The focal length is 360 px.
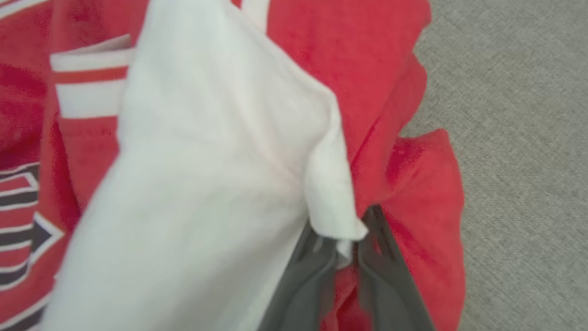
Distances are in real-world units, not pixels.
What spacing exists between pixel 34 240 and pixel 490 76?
0.595 feet

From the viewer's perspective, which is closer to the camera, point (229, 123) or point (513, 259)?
point (229, 123)

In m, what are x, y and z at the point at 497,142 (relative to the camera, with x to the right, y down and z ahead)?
(0.087, -0.010, 0.147)

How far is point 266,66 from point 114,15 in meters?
0.093

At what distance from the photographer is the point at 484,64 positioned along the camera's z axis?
15.7cm

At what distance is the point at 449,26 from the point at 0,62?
0.609 ft

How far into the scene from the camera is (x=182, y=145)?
0.097 meters

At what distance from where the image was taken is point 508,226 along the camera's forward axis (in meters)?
0.138

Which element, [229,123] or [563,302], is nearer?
[229,123]

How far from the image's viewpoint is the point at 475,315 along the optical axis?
131 mm

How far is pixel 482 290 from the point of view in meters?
0.132

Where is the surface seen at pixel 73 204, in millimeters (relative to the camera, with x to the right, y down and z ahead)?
(-65, 12, 113)

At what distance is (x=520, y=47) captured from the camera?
161mm

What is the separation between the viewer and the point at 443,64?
15.7 cm

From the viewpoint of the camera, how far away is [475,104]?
15.2cm

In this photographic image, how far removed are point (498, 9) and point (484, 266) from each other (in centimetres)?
12.3

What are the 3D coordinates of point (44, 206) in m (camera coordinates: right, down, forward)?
(-0.072, 0.012, 0.111)

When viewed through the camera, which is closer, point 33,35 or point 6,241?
point 6,241

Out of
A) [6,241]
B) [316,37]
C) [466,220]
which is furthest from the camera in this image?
[466,220]

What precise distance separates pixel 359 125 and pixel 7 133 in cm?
12.9

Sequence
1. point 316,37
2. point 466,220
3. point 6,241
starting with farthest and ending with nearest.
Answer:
point 466,220
point 6,241
point 316,37

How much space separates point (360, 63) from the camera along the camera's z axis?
3.71 inches

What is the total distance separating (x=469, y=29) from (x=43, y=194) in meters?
0.179
